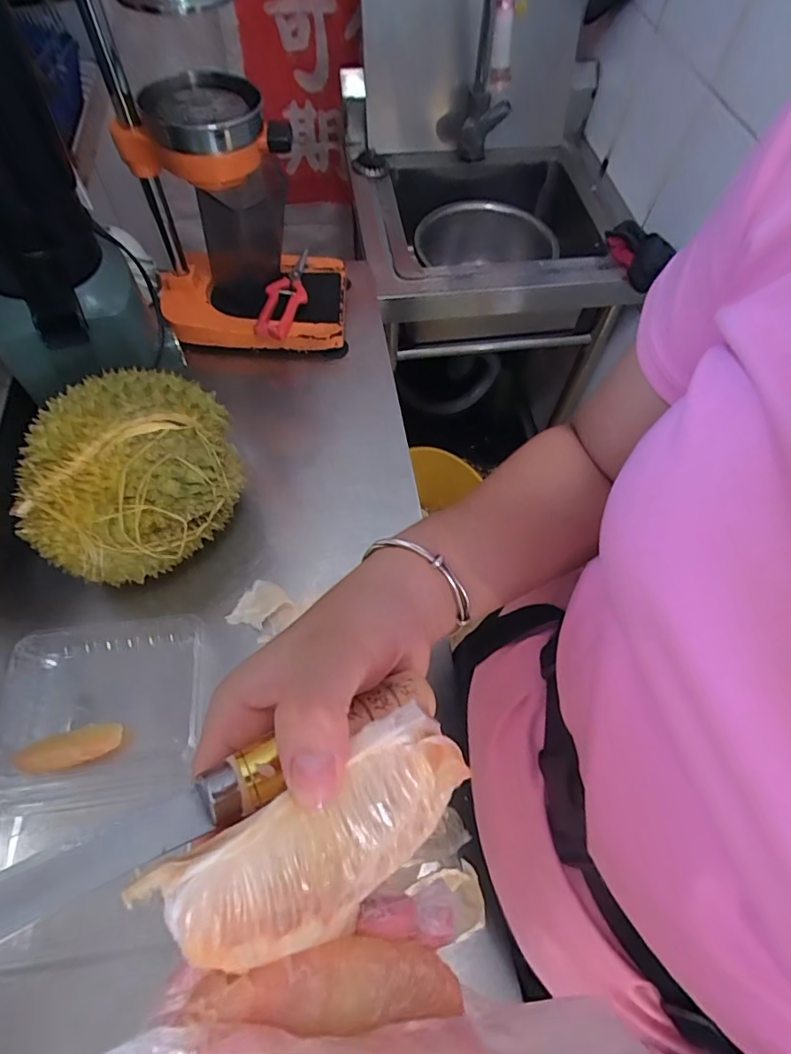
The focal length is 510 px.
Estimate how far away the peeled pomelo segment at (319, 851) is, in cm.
16.7
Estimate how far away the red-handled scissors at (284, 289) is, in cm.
72.9
